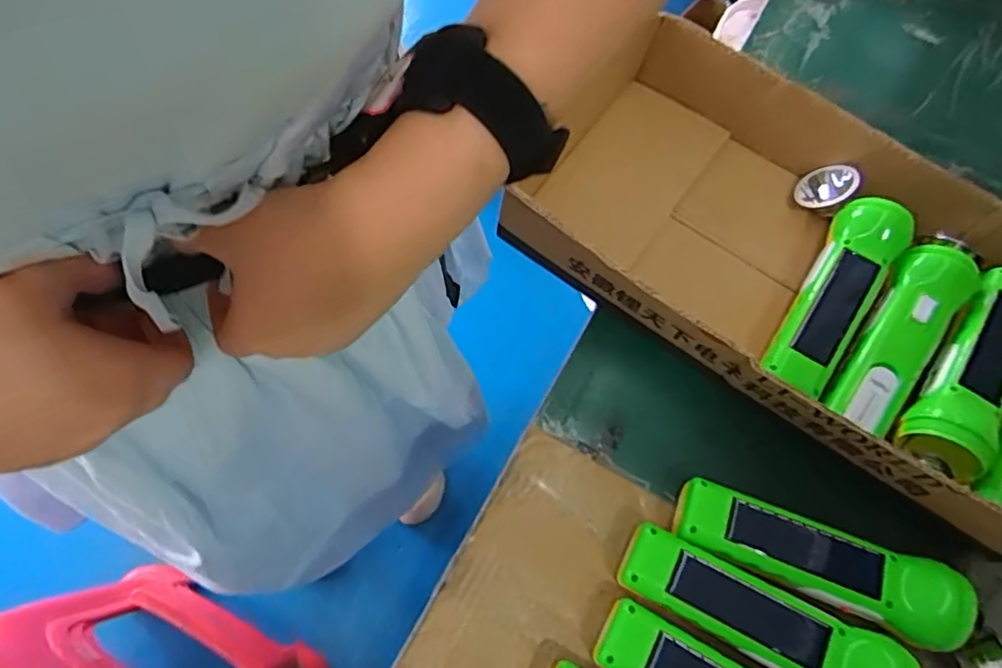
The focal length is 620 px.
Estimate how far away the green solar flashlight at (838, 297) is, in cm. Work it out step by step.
Endpoints: (891, 200), (783, 379)
True size ≈ 15.0 cm
Apparent size = √((891 - 783)² + (379 - 200)²) = 209 px
Distance = focal length · true size / apparent size = 620 · 15.0 / 209 = 44.5 cm
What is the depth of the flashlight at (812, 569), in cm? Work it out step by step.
Endpoints: (681, 490), (977, 627)
True size ≈ 20.7 cm
Apparent size = √((977 - 681)² + (627 - 490)²) = 326 px
Distance = focal length · true size / apparent size = 620 · 20.7 / 326 = 39.4 cm
